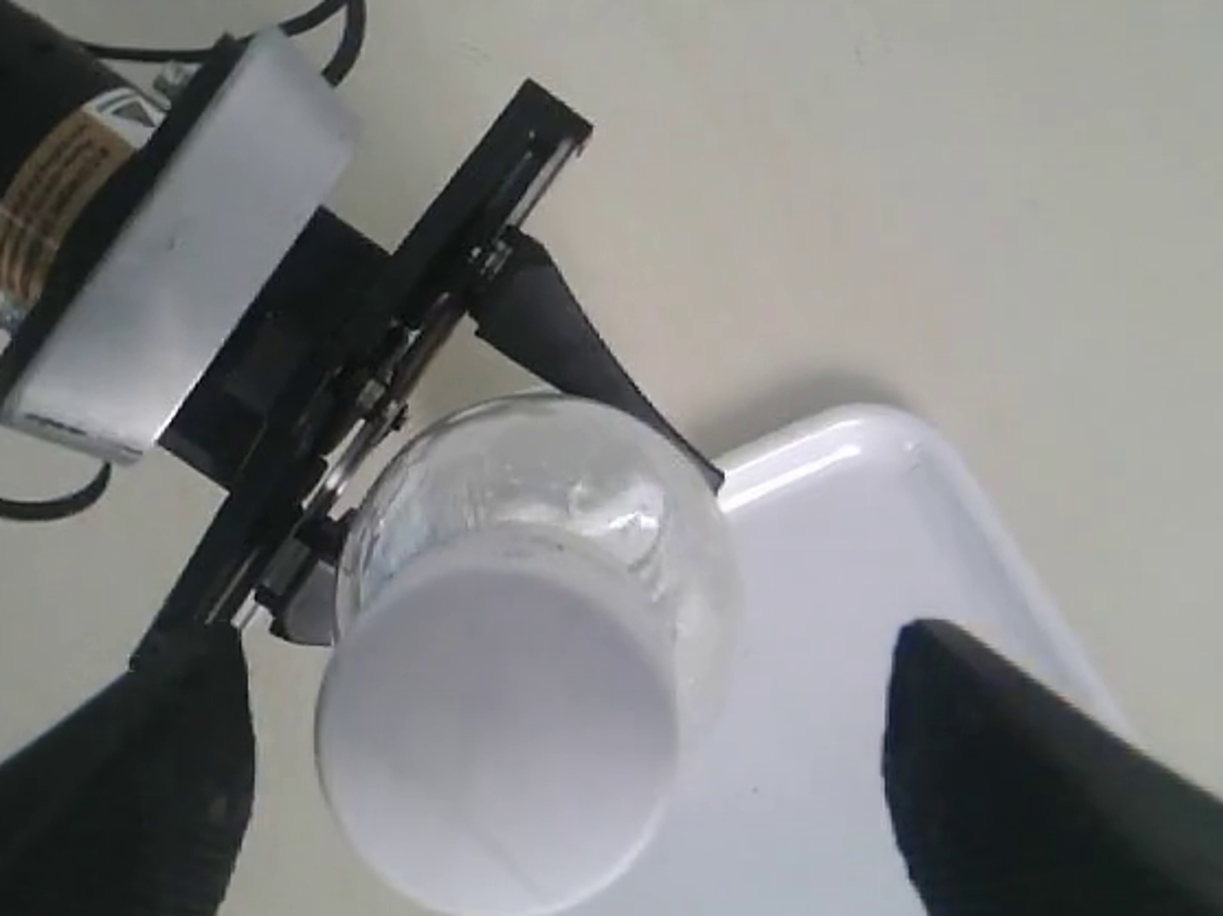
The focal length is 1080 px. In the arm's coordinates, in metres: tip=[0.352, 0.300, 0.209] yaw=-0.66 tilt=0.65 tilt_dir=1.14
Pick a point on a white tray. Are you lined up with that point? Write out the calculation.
White tray: pixel (868, 532)
Where the gripper would land, going straight down: (575, 707)
Gap right in the picture ≈ 0.063 m
Gap up in the picture ≈ 0.056 m
Picture right, in the arm's axes = (cos(yaw), sin(yaw)) = (cos(-0.66), sin(-0.66)) = (0.790, -0.613)
Picture up, in the arm's axes = (-sin(yaw), cos(yaw)) = (0.613, 0.790)
Move = gap right · picture right + gap up · picture up = 0.063 · (0.790, -0.613) + 0.056 · (0.613, 0.790) = (0.084, 0.006) m
Goal = tip + move = (0.352, 0.300) + (0.084, 0.006) = (0.436, 0.306) m
Length of the move = √(0.084² + 0.006²) = 0.084 m
Lined up (within 0.02 m)? 0.084 ≥ 0.02, so no
